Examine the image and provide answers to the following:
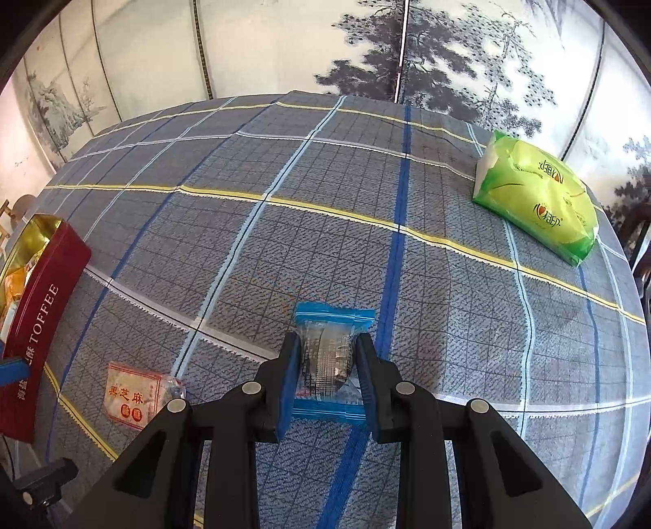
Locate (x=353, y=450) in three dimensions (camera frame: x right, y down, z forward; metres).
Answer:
(0.013, 0.084, 0.099)

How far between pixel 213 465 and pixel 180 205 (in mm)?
209

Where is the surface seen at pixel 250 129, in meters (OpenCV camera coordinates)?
(-0.094, -0.182, 0.263)

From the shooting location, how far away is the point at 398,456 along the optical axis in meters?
0.096

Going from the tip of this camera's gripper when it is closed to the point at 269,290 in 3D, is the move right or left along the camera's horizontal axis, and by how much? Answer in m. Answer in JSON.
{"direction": "left", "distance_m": 0.035}

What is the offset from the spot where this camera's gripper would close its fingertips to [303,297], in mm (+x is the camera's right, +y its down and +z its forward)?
(-14, -24, 14)

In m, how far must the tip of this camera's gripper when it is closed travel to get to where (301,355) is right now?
0.023

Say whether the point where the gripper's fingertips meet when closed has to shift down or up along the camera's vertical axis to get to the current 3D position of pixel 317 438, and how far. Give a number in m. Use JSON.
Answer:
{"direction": "down", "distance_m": 0.042}

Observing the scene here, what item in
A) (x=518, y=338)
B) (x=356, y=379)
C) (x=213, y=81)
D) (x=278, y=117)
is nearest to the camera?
(x=356, y=379)

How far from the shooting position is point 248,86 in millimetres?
476

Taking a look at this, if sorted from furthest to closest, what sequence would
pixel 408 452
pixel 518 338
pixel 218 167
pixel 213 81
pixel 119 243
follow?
1. pixel 213 81
2. pixel 218 167
3. pixel 119 243
4. pixel 518 338
5. pixel 408 452

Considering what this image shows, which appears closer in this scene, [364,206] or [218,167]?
[364,206]

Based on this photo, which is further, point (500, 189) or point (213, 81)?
point (213, 81)

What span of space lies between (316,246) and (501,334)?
0.135m

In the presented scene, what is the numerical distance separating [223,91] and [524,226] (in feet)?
2.361

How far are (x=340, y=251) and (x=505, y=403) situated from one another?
14.4 cm

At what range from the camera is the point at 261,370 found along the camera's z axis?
0.090 meters

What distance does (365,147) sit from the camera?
9.18 inches

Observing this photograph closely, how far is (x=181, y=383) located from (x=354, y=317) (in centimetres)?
10.0

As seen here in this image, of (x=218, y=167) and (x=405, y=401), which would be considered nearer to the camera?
(x=405, y=401)

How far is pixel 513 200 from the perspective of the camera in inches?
6.22

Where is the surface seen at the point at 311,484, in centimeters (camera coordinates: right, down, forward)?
(-0.7, 10.0, 8.9)

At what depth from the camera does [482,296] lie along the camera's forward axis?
142mm

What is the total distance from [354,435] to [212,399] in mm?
76

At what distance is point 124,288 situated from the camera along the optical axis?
0.475ft

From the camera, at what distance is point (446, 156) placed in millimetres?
232

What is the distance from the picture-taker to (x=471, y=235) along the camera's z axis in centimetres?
17.1
